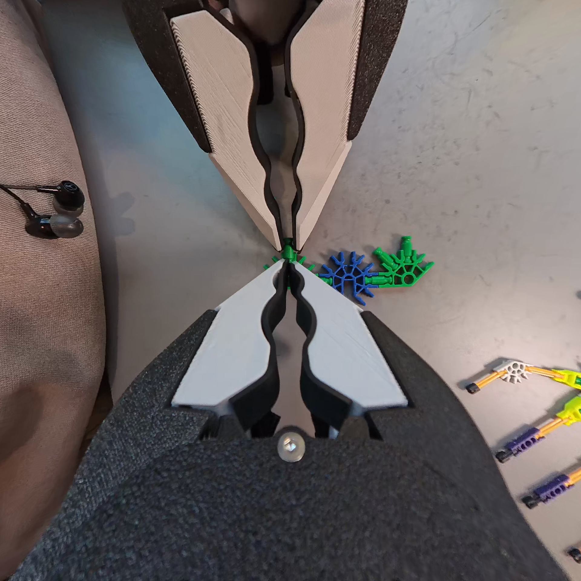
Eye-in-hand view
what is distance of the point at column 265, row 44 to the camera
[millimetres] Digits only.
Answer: 105
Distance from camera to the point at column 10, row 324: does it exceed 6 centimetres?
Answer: Yep.
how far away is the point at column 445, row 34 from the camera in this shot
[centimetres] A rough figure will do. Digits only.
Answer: 16
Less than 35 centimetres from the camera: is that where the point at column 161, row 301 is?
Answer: Yep.
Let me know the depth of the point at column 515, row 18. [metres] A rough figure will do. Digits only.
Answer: 0.16
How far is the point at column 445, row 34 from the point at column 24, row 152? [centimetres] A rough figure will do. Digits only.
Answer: 26
